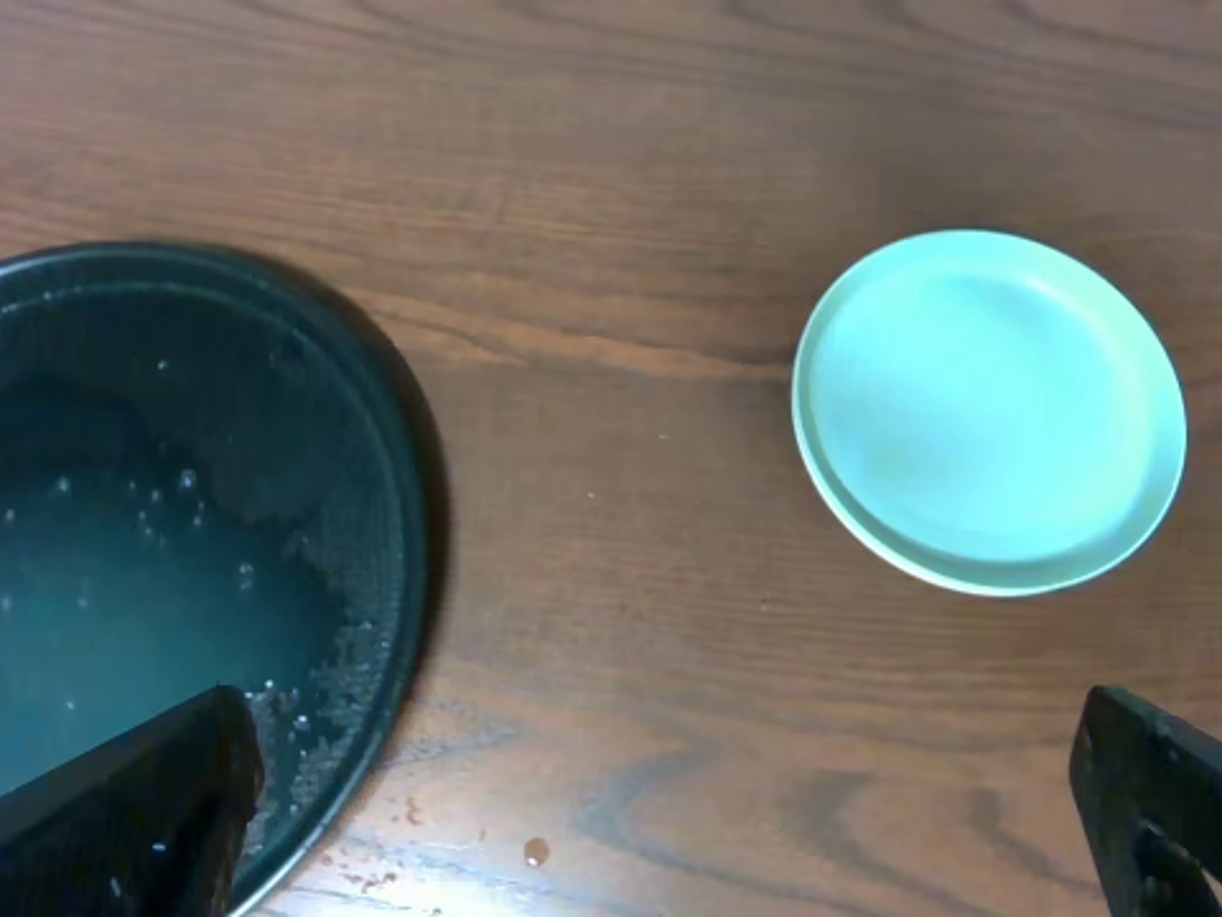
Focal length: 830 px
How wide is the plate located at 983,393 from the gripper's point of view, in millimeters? 188 millimeters
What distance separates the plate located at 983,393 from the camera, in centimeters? 41.6 centimeters
